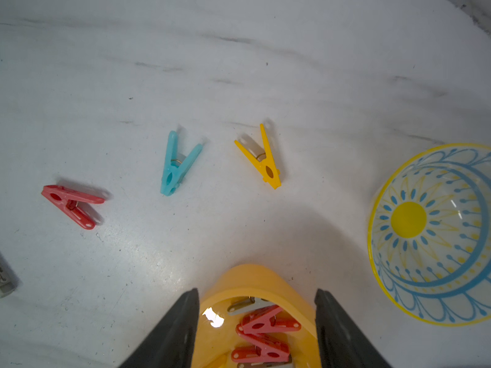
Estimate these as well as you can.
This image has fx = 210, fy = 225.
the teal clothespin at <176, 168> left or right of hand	Left.
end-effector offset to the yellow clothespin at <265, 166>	Right: 0.2 inches, up: 0.7 inches and forward: 4.5 inches.
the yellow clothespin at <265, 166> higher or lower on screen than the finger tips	Higher.
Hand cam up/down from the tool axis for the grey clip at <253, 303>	Down.
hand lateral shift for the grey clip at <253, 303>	Left: 0.2 inches.
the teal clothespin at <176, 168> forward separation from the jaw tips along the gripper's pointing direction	4.6 inches.
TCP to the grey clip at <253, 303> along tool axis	2.6 inches.
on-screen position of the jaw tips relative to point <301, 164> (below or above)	Below.
